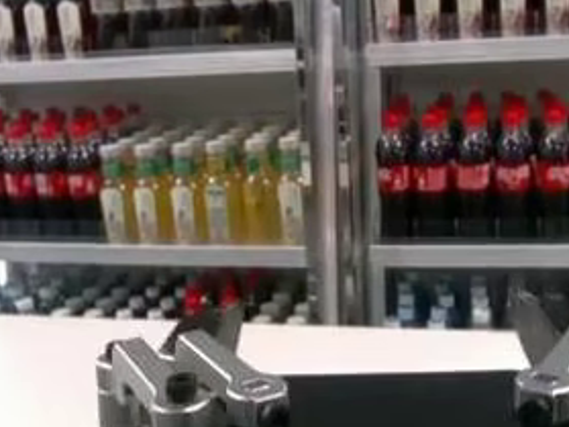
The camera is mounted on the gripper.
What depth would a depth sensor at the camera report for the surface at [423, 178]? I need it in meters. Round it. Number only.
1.2
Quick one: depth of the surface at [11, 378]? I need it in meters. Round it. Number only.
0.7
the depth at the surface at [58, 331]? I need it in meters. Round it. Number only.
0.8
